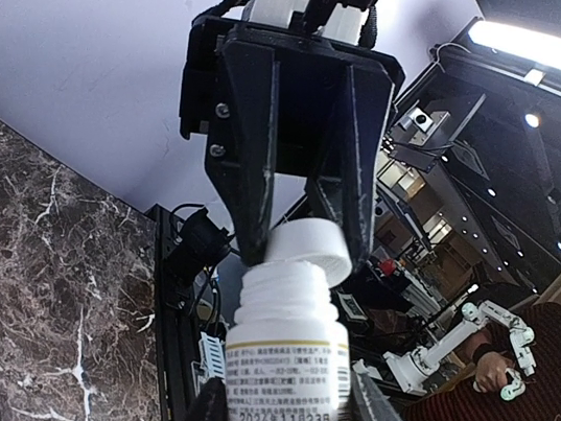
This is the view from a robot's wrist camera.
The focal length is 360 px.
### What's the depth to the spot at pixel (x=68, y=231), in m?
~0.497 m

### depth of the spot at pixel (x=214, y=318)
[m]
~0.622 m

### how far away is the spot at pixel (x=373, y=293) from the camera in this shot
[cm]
~359.3 cm

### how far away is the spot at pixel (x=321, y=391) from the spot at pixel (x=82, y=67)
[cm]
~72.8 cm

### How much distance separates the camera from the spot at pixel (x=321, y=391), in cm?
~7.4 cm

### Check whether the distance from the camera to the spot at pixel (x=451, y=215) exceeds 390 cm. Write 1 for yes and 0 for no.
1

